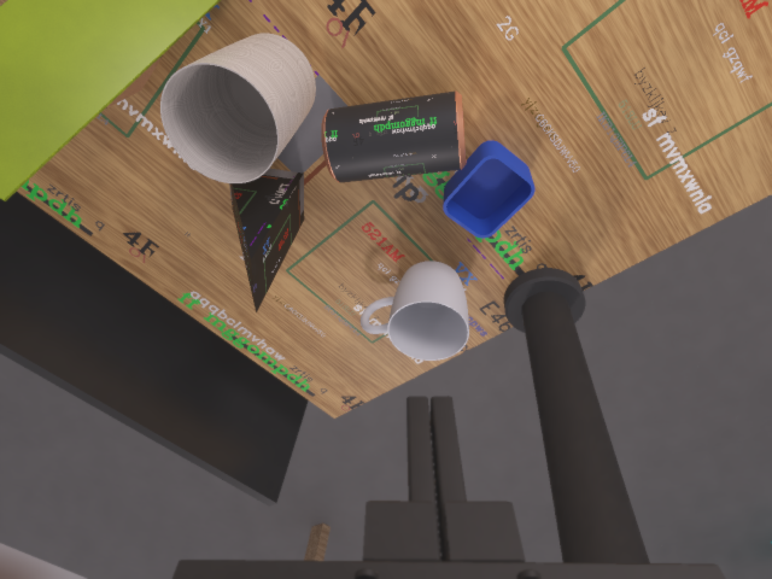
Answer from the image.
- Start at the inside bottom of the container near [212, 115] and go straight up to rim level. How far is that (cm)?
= 12
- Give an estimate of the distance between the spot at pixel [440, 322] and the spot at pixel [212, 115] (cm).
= 33
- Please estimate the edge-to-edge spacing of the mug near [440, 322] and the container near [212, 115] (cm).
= 19
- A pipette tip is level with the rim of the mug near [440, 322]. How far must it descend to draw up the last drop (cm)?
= 8
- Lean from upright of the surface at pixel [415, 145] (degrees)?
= 83
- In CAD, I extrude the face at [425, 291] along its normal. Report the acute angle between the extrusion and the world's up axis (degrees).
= 89
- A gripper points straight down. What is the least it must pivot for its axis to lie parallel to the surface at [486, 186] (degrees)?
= 90
